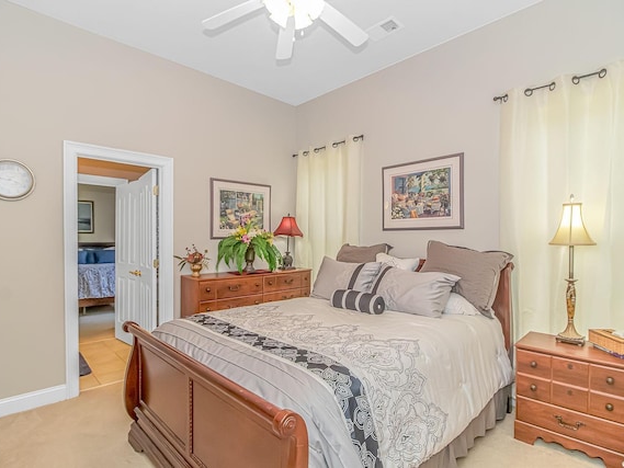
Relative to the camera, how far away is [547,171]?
2709 millimetres

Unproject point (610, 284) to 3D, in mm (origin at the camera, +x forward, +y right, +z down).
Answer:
(2424, 2000, 338)

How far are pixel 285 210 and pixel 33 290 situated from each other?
9.28 feet

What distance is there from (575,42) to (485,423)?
2.77 metres

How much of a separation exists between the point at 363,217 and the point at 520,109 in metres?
1.79

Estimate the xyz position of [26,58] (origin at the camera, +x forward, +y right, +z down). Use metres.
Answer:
(2.73, -2.29, -1.41)

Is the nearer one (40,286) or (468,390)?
(468,390)

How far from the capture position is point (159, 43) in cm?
326

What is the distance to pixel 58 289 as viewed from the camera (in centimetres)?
288

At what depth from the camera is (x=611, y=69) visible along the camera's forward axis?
2.43 metres

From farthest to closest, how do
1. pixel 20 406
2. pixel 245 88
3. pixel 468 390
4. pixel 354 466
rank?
pixel 245 88
pixel 20 406
pixel 468 390
pixel 354 466

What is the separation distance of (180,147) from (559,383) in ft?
12.3

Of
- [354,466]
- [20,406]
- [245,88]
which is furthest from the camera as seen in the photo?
[245,88]

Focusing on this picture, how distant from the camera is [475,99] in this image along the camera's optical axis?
10.3 ft

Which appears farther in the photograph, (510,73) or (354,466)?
(510,73)

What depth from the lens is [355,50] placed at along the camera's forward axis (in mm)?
3452

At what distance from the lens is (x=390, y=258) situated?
10.9 feet

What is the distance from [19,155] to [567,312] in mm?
4233

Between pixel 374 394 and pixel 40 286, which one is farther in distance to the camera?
pixel 40 286

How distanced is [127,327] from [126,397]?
452 millimetres

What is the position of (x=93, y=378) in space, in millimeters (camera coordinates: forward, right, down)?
(3278, -2096, 1388)

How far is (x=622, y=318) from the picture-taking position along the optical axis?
93.8 inches

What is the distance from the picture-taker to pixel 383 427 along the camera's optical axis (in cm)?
151
